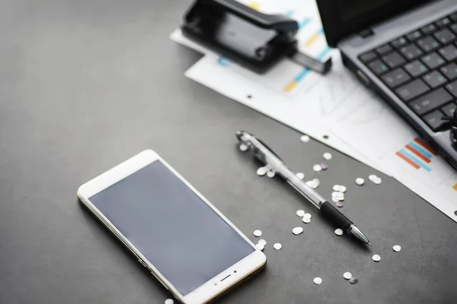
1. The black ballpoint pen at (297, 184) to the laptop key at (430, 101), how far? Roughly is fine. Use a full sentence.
Taking depth into account, the black ballpoint pen at (297, 184) and the laptop key at (430, 101) are 5 inches apart.
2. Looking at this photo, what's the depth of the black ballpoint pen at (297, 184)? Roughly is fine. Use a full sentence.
The depth of the black ballpoint pen at (297, 184) is 33 inches.
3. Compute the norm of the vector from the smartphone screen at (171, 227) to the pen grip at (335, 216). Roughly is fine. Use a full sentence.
The estimated distance from the pen grip at (335, 216) to the smartphone screen at (171, 227) is 5 inches.
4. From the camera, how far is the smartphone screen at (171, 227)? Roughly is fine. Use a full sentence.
The smartphone screen at (171, 227) lies at roughly 31 inches from the camera.
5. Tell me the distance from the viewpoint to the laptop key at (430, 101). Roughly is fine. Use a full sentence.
The image puts the laptop key at (430, 101) at a depth of 34 inches.
